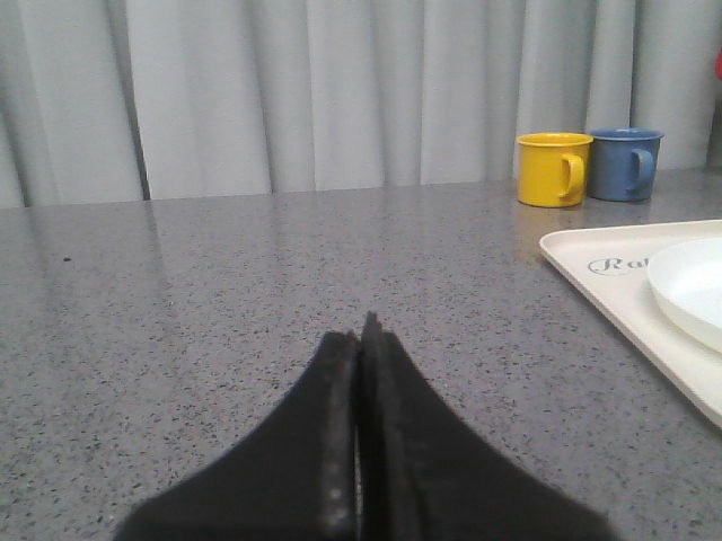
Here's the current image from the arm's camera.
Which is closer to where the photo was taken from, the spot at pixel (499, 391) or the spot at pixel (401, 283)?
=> The spot at pixel (499, 391).
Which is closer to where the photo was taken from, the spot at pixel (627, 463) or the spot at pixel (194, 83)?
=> The spot at pixel (627, 463).
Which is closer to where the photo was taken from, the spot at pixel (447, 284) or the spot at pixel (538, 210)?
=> The spot at pixel (447, 284).
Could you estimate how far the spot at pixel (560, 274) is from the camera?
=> 16.3 in.
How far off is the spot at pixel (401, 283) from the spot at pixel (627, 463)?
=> 8.3 in.
